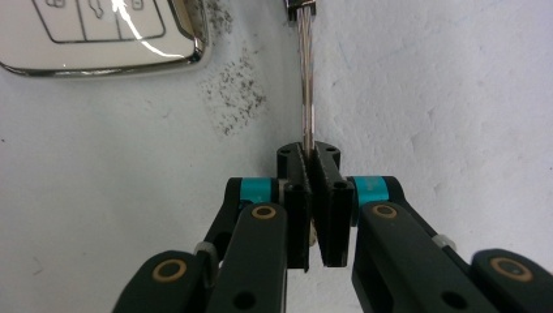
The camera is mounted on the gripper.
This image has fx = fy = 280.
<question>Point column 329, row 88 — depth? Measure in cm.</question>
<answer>Estimated at 10.5 centimetres.</answer>
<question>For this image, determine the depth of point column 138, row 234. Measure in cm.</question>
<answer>11.7 centimetres from the camera.</answer>
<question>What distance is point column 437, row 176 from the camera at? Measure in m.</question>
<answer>The depth is 0.115 metres.</answer>
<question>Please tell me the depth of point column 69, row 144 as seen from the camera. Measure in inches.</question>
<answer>Maybe 4.2 inches.</answer>
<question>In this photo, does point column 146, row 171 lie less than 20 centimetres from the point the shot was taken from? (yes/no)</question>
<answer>Yes</answer>
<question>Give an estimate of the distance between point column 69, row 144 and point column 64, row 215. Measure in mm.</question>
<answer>Just about 30 millimetres.</answer>
